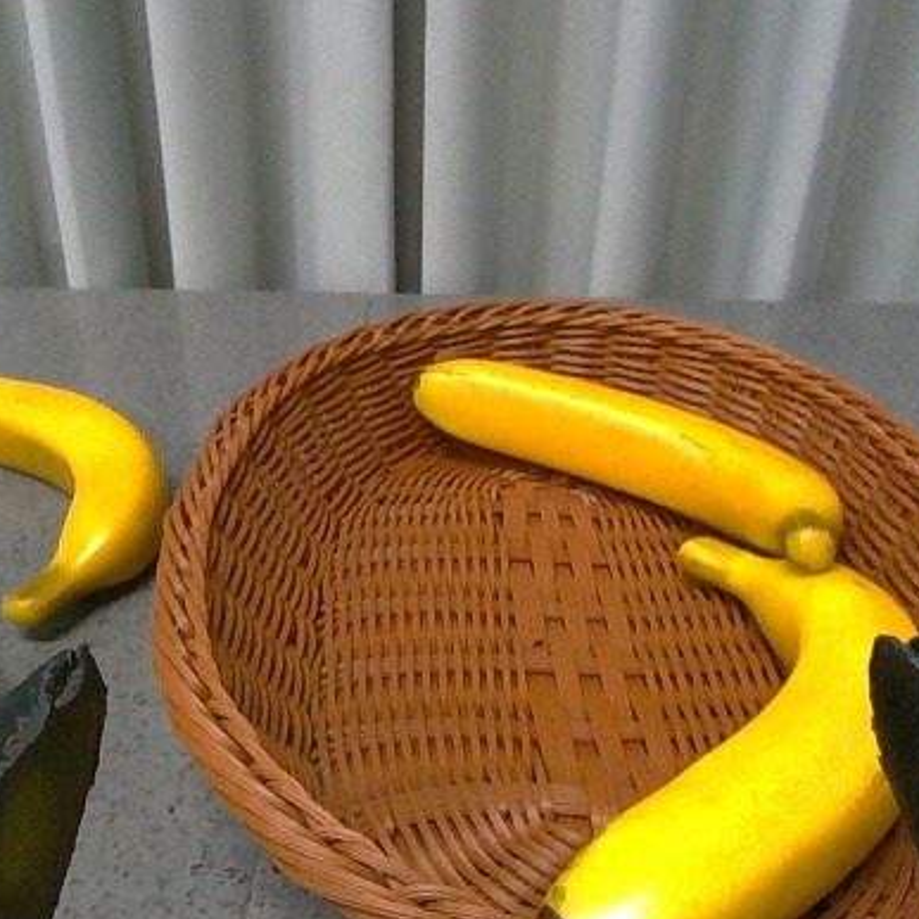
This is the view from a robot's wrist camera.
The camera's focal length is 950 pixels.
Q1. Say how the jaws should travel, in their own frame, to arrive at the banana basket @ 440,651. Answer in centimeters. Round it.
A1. right: 1 cm, down: 15 cm, forward: 17 cm

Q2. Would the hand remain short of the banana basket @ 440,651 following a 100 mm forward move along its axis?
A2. yes

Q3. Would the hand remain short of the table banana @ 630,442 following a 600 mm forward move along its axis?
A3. no

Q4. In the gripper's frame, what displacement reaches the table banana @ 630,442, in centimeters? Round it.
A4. right: 9 cm, down: 12 cm, forward: 26 cm

